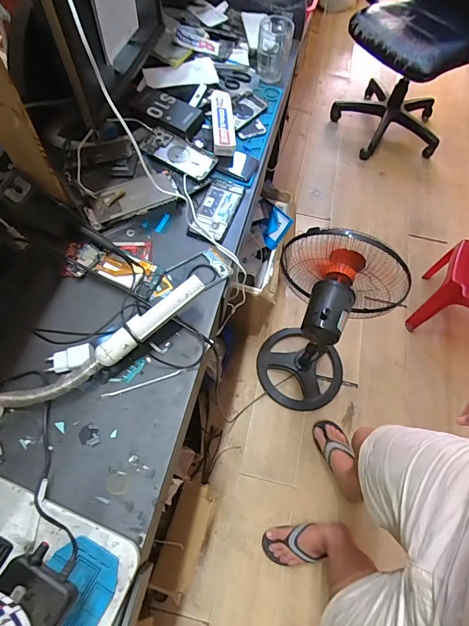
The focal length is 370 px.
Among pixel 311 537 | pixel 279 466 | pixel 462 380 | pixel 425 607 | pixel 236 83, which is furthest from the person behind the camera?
pixel 462 380

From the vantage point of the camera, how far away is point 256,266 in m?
1.383

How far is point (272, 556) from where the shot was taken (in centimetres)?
113.0

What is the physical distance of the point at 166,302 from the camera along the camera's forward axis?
0.580m

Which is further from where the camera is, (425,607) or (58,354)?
(58,354)

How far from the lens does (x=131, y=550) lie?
1.543 feet

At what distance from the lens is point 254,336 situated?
1.498 metres

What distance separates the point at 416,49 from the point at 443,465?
1.800 meters

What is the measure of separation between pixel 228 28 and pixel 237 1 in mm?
113

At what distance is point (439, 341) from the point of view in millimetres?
1484

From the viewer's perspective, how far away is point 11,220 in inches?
25.64

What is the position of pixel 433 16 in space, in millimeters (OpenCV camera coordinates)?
(919, -1368, 1711)

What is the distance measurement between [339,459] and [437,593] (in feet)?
2.602

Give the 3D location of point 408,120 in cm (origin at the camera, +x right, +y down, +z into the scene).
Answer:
(92.4, -102.4, 197.3)

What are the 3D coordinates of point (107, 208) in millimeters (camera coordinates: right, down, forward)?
(-240, -196, 697)

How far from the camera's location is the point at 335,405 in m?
1.375

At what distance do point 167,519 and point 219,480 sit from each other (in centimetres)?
30.1

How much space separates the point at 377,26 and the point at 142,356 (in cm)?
189.8

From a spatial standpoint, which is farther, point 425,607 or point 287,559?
point 287,559

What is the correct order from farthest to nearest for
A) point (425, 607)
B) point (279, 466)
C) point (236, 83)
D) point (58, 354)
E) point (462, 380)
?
1. point (462, 380)
2. point (279, 466)
3. point (236, 83)
4. point (58, 354)
5. point (425, 607)

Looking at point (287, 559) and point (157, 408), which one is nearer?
point (157, 408)

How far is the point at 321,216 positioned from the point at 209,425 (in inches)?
43.16

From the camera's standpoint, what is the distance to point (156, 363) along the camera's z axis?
1.977 feet
